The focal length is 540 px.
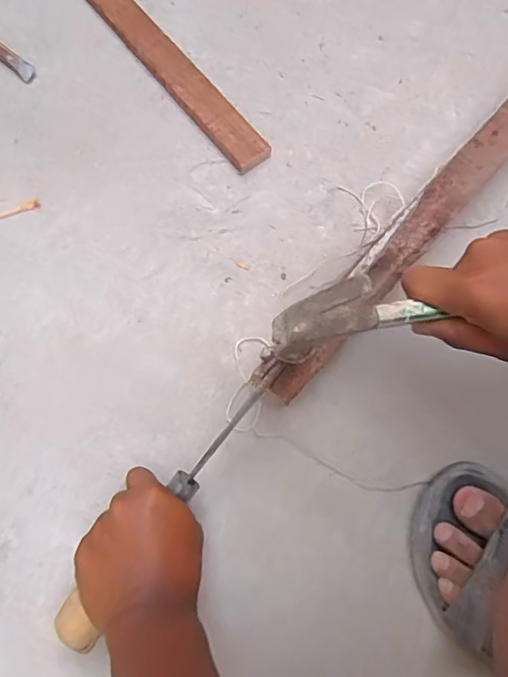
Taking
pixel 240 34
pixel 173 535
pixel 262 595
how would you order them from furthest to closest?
1. pixel 240 34
2. pixel 262 595
3. pixel 173 535

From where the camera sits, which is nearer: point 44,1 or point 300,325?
point 300,325

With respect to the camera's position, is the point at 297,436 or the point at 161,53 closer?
the point at 297,436

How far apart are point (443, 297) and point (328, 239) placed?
21.2 cm

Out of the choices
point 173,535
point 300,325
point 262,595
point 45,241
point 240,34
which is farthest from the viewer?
point 240,34

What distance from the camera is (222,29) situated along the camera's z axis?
0.564m

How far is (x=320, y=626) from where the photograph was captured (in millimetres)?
428

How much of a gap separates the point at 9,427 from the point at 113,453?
0.305ft

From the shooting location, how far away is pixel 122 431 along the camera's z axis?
1.535ft

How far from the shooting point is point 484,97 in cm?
55.0

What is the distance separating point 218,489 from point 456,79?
18.50 inches

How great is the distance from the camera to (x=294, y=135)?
539 millimetres

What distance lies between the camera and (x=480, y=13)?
1.874 ft

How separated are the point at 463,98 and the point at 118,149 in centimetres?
35.6

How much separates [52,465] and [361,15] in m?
0.548

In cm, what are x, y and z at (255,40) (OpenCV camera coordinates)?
(0.1, -31.9, 56.4)

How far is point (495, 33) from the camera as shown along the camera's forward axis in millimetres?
566

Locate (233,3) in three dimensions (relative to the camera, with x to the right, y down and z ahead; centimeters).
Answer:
(-2.2, -36.3, 57.0)

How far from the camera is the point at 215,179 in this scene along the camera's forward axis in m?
0.528

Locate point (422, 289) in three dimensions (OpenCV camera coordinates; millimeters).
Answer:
(102, -30, 332)

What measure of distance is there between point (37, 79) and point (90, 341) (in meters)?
0.291

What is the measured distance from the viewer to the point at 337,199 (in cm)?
52.5

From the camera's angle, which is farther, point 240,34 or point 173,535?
point 240,34
